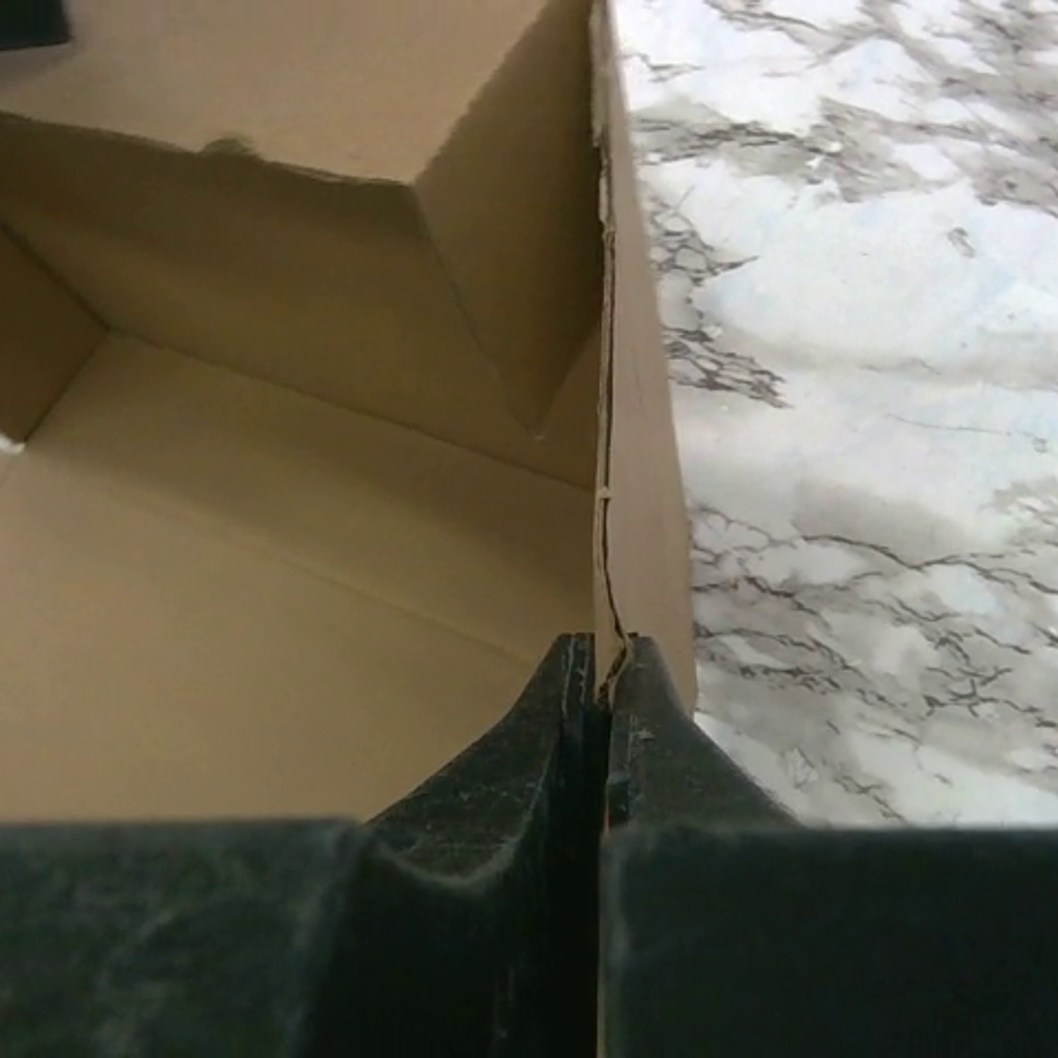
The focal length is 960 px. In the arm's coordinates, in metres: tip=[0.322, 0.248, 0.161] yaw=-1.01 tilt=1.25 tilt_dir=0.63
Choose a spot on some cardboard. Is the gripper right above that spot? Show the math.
Cardboard: pixel (54, 633)
Going straight down, the gripper lands at: (734, 772)
Gap right in the picture ≈ -0.233 m
Gap up in the picture ≈ 0.053 m
Picture right, in the arm's axes = (cos(yaw), sin(yaw)) = (cos(-1.01), sin(-1.01)) = (0.532, -0.847)
Picture up, in the arm's axes = (-sin(yaw), cos(yaw)) = (0.847, 0.532)
Move = gap right · picture right + gap up · picture up = -0.233 · (0.532, -0.847) + 0.053 · (0.847, 0.532) = (-0.079, 0.226) m
Target = tip + move = (0.322, 0.248) + (-0.079, 0.226) = (0.243, 0.474) m
Length of the move = √((-0.079)² + 0.226²) = 0.239 m
Lined up (within 0.02 m)? 0.239 ≥ 0.02, so no
